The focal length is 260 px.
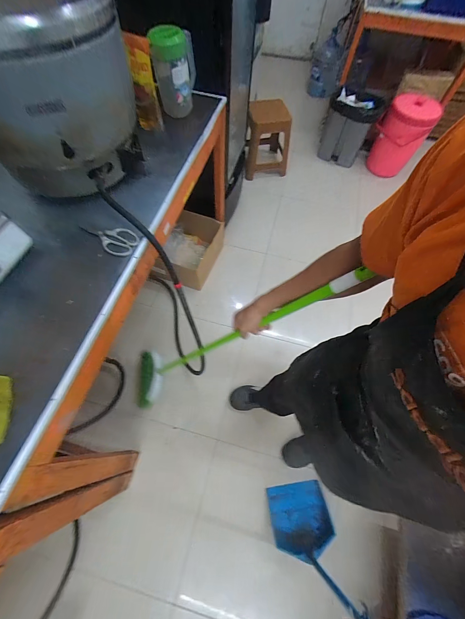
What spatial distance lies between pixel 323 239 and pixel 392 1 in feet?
4.62

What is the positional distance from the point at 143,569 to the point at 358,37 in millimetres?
3140

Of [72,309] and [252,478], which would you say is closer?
[72,309]

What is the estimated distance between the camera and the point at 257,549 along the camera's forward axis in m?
1.18

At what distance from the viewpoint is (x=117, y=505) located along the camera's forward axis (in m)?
1.09

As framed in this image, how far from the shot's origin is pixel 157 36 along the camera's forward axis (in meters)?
0.82

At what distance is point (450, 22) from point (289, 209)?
136.6cm

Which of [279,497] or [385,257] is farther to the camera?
[279,497]

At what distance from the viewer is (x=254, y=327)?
0.64m

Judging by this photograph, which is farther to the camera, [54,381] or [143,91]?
[143,91]

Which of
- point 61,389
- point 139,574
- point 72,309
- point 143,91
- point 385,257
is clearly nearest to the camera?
point 385,257

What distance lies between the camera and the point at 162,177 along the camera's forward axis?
0.93 meters

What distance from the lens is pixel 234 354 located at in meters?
1.49

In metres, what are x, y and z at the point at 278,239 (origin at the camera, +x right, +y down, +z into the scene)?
(0.394, -0.594, 2.212)

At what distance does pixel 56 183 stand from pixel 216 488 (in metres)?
1.34

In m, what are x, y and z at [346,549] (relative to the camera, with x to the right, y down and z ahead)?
(0.478, 1.003, 1.088)

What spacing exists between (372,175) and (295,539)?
2.48 m

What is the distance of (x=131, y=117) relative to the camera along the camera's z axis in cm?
89.9

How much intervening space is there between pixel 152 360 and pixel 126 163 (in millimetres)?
844

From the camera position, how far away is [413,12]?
147.7cm

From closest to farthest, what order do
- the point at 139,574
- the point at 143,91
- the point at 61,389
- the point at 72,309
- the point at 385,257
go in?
the point at 385,257
the point at 61,389
the point at 72,309
the point at 143,91
the point at 139,574

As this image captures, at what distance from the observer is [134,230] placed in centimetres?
78.2

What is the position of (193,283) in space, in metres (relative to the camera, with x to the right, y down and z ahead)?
(-0.239, -0.162, 1.591)
